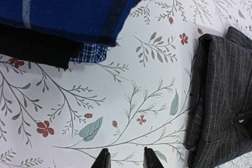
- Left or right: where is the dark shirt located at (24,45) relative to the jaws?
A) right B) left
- B) left
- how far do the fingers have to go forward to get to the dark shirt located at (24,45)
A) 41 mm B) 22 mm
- B) 22 mm
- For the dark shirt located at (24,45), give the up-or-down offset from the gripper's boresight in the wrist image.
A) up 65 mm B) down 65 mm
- A) up 65 mm
